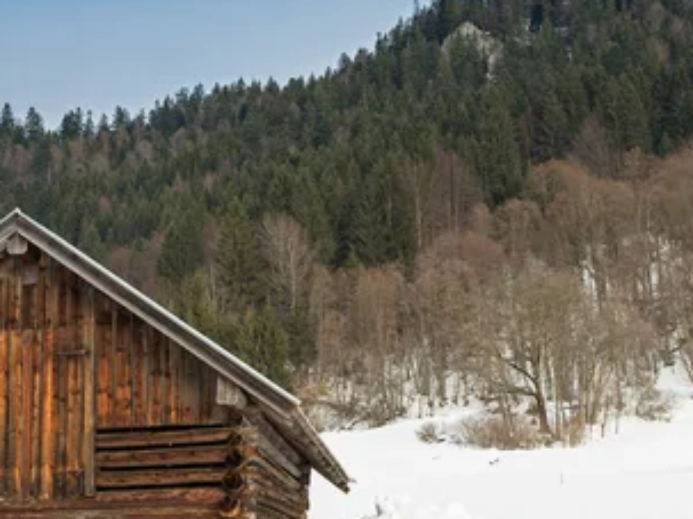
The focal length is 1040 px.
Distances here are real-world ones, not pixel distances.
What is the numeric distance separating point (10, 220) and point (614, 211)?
2771 inches

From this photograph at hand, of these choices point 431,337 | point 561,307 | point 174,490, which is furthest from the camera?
point 431,337

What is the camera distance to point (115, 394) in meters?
15.7

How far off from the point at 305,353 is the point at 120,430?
190 feet

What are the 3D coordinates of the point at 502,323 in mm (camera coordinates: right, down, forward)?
(8948, 3756, 61830)

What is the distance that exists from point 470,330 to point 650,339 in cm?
1062

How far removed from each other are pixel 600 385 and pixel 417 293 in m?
17.8

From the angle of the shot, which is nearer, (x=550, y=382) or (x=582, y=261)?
(x=550, y=382)

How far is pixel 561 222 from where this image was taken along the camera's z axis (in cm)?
8208

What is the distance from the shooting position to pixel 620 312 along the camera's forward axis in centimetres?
6386

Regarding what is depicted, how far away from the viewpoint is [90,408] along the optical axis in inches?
617

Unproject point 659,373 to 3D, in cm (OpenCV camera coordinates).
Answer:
(2022, 751, 7038)

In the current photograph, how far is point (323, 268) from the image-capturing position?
7950 centimetres

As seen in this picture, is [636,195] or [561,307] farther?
[636,195]

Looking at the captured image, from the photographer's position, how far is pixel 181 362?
15661 mm

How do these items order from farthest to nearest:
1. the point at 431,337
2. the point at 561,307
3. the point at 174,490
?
1. the point at 431,337
2. the point at 561,307
3. the point at 174,490

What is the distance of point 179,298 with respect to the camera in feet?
252

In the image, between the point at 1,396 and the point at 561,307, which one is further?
the point at 561,307

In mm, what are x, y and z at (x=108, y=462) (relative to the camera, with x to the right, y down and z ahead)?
(-3667, 3151, 15640)

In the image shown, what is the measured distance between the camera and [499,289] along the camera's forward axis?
219ft

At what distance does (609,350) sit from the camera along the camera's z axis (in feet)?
196

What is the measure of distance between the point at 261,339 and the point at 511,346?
15071 mm

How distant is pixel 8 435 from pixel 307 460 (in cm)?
781
